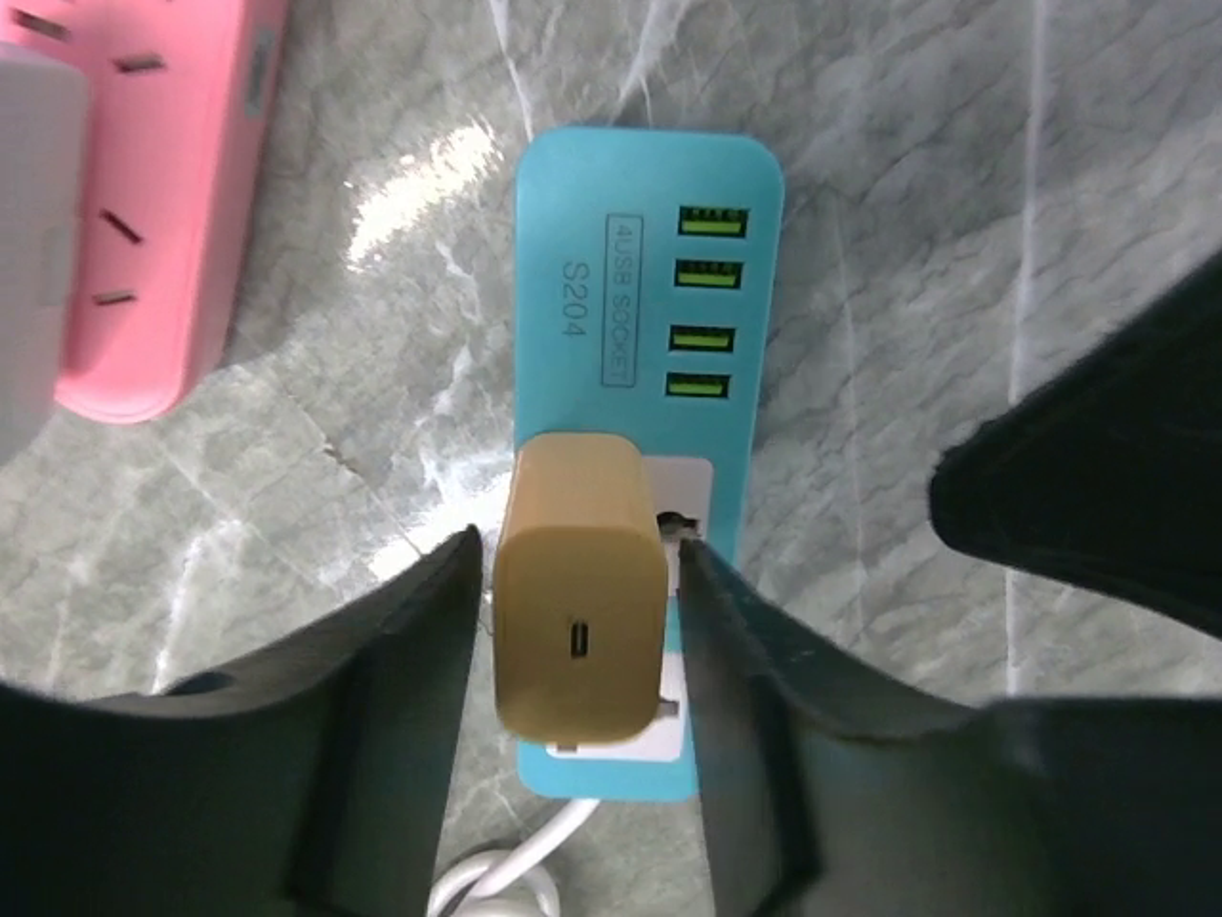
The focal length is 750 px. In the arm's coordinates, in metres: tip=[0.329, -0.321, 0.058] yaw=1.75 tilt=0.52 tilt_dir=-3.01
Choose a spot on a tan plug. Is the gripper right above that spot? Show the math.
Tan plug: pixel (579, 574)
Spot straight below the gripper: (578, 552)
Gap right in the picture ~ 0.001 m
Gap up in the picture ~ 0.013 m (as if seen from straight overhead; perspective puts the point's pixel below the landing spot)
Picture right, in the arm's axes = (cos(yaw), sin(yaw)) = (cos(1.75), sin(1.75)) = (-0.178, 0.984)
Picture up, in the arm's axes = (-sin(yaw), cos(yaw)) = (-0.984, -0.178)
Move = gap right * picture right + gap up * picture up = 0.001 * (-0.178, 0.984) + 0.013 * (-0.984, -0.178) = (-0.013, -0.001) m
New position = tip + move = (0.329, -0.321) + (-0.013, -0.001) = (0.316, -0.322) m
Distance to move = sqrt((-0.013)**2 + (-0.001)**2) = 0.013 m
Lined up (within 0.02 m)? 0.013 < 0.02, so yes
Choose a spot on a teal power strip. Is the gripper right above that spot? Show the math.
Teal power strip: pixel (646, 228)
Spot straight below the gripper: (578, 552)
Gap right in the picture ~ 0.013 m
Gap up in the picture ~ 0.062 m
Picture right, in the arm's axes = (cos(yaw), sin(yaw)) = (cos(1.75), sin(1.75)) = (-0.178, 0.984)
Picture up, in the arm's axes = (-sin(yaw), cos(yaw)) = (-0.984, -0.178)
Move = gap right * picture right + gap up * picture up = 0.013 * (-0.178, 0.984) + 0.062 * (-0.984, -0.178) = (-0.063, 0.002) m
New position = tip + move = (0.329, -0.321) + (-0.063, 0.002) = (0.266, -0.319) m
Distance to move = sqrt((-0.063)**2 + 0.002**2) = 0.063 m
Lined up (within 0.02 m)? 0.063 >= 0.02, so no
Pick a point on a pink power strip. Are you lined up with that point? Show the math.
Pink power strip: pixel (180, 71)
Spot straight below the gripper: (578, 552)
Gap right in the picture ~ -0.067 m
Gap up in the picture ~ 0.087 m
Picture right, in the arm's axes = (cos(yaw), sin(yaw)) = (cos(1.75), sin(1.75)) = (-0.178, 0.984)
Picture up, in the arm's axes = (-sin(yaw), cos(yaw)) = (-0.984, -0.178)
Move = gap right * picture right + gap up * picture up = -0.067 * (-0.178, 0.984) + 0.087 * (-0.984, -0.178) = (-0.074, -0.081) m
New position = tip + move = (0.329, -0.321) + (-0.074, -0.081) = (0.255, -0.402) m
Distance to move = sqrt((-0.074)**2 + (-0.081)**2) = 0.110 m
Lined up (within 0.02 m)? 0.110 >= 0.02, so no
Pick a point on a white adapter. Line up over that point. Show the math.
White adapter: pixel (44, 94)
Spot straight below the gripper: (578, 552)
Gap right in the picture ~ -0.076 m
Gap up in the picture ~ 0.081 m
Picture right, in the arm's axes = (cos(yaw), sin(yaw)) = (cos(1.75), sin(1.75)) = (-0.178, 0.984)
Picture up, in the arm's axes = (-sin(yaw), cos(yaw)) = (-0.984, -0.178)
Move = gap right * picture right + gap up * picture up = -0.076 * (-0.178, 0.984) + 0.081 * (-0.984, -0.178) = (-0.066, -0.089) m
New position = tip + move = (0.329, -0.321) + (-0.066, -0.089) = (0.263, -0.410) m
Distance to move = sqrt((-0.066)**2 + (-0.089)**2) = 0.111 m
Already lined up (within 0.02 m)? 0.111 >= 0.02, so no
